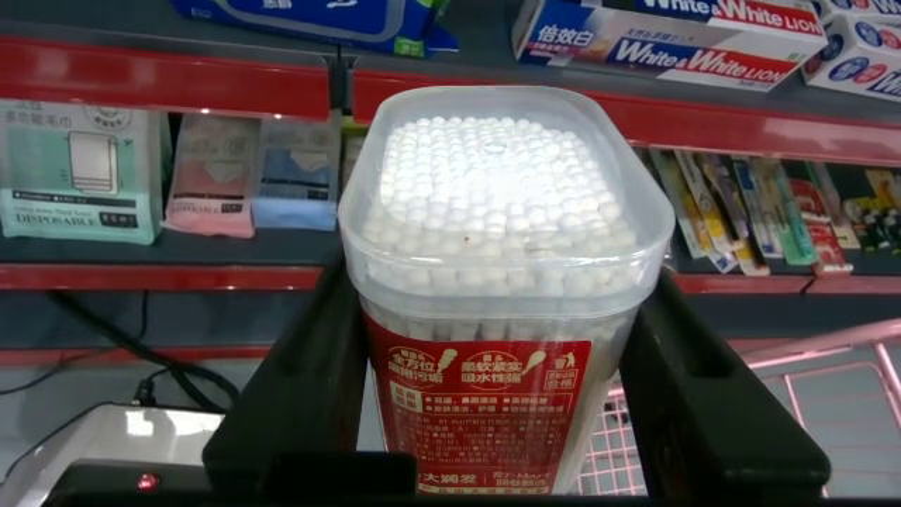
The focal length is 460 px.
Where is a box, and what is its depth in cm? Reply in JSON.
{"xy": [724, 42], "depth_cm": 33.7}
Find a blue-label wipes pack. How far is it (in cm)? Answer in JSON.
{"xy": [383, 26], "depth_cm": 30.0}
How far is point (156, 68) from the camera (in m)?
0.298
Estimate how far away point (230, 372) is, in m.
1.068
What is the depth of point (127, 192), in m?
0.626
